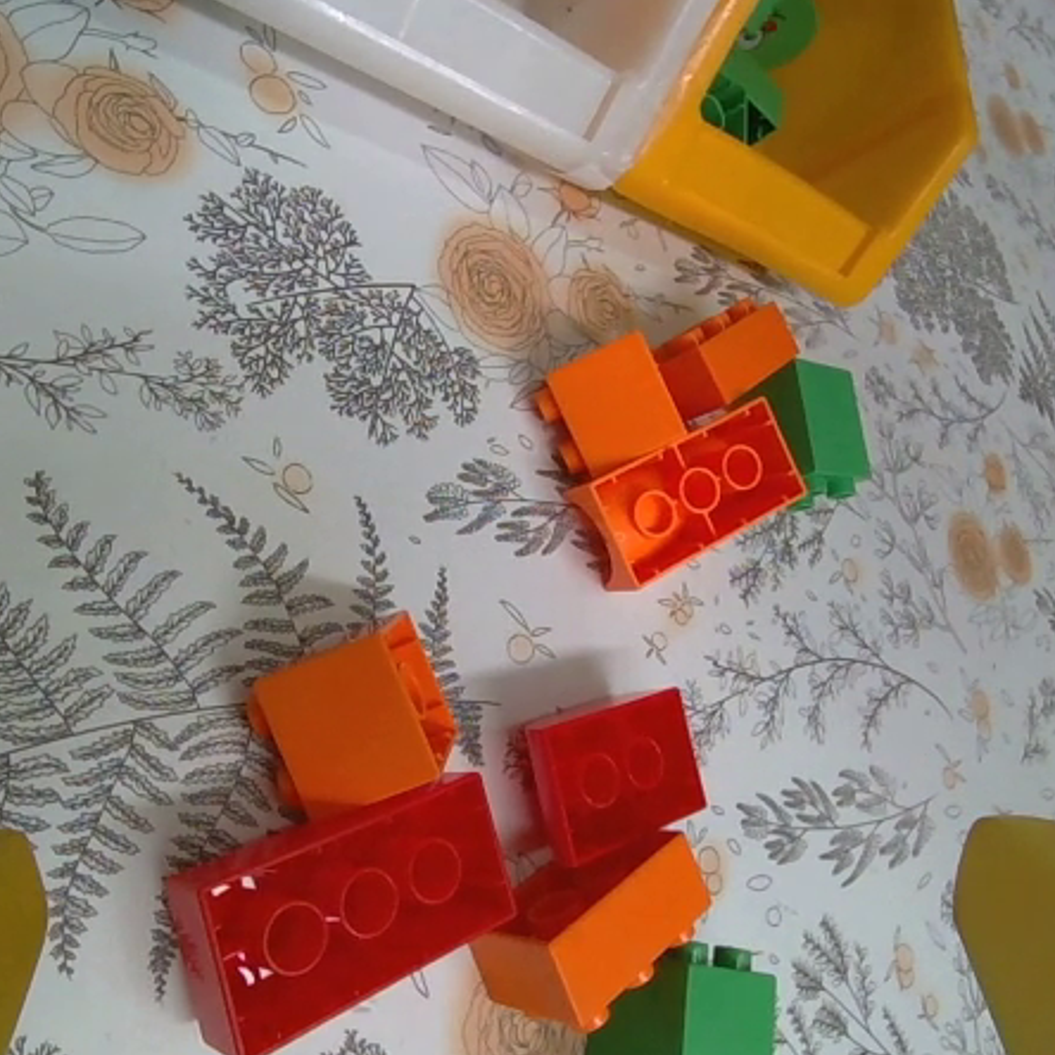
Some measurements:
[INFO] the orange cube at (607, 405) camera range: 25.2 cm
[INFO] camera-to-orange block at (355, 716) distance: 18.4 cm
[INFO] width (the orange cube at (607, 405)): 3.1 cm
